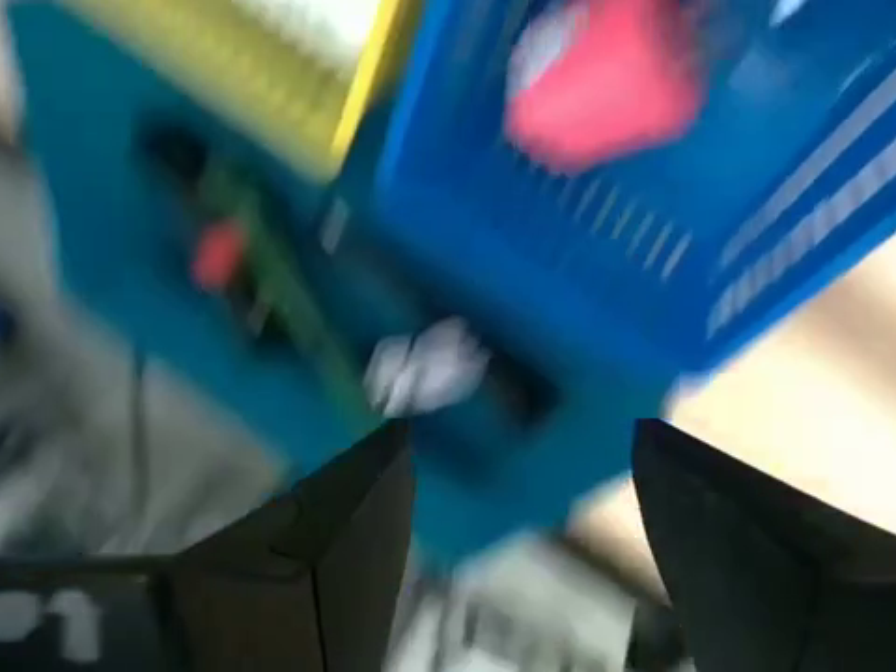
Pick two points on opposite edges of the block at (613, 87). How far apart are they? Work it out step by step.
Physical span ≈ 5.6 cm
Edge pixels: (506, 87), (704, 87)
Span in pixels = 704 − 506 = 198 px
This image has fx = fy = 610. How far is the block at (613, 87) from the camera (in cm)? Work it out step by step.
Distance from the camera = focal length × physical span ÷ span in pixels = 610 × 5.6 ÷ 198 = 17.3 cm
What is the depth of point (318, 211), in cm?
26.2
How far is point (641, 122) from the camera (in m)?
0.164
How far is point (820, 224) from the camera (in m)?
0.144
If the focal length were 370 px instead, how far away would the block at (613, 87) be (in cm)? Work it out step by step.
Distance from the camera = focal length × physical span ÷ span in pixels = 370 × 5.6 ÷ 198 = 10.5 cm
